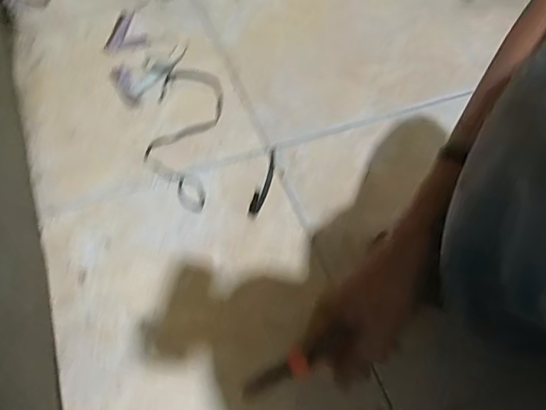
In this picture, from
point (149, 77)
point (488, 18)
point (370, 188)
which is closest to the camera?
point (370, 188)

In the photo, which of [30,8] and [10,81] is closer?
[10,81]

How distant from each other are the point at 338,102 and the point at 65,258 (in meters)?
0.480

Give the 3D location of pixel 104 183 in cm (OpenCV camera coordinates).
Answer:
(-24.3, -3.2, 62.3)

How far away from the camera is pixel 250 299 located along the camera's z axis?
0.551 metres

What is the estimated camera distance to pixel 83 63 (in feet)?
2.471

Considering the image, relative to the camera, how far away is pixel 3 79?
0.701 meters

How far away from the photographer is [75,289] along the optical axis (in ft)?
1.784

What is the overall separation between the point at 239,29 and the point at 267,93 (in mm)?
163

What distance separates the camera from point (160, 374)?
1.646ft

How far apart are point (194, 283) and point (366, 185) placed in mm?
286

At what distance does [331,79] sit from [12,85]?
537 millimetres

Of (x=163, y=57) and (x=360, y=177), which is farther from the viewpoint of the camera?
(x=163, y=57)

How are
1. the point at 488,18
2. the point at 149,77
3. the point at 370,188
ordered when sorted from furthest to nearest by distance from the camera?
the point at 488,18 > the point at 149,77 > the point at 370,188

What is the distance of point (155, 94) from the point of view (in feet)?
2.347

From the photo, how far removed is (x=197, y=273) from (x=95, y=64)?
440 millimetres

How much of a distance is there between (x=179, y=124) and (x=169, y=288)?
26.9 cm

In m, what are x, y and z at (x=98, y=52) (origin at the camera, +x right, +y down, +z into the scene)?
(-0.310, -0.272, 0.768)

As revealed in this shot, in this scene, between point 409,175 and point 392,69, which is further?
point 392,69

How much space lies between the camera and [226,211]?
61.8 cm

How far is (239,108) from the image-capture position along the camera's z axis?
71.1 cm

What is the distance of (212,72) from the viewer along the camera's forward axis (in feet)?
2.430

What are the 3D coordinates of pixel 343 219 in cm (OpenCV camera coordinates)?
(9.5, 1.9, 63.0)
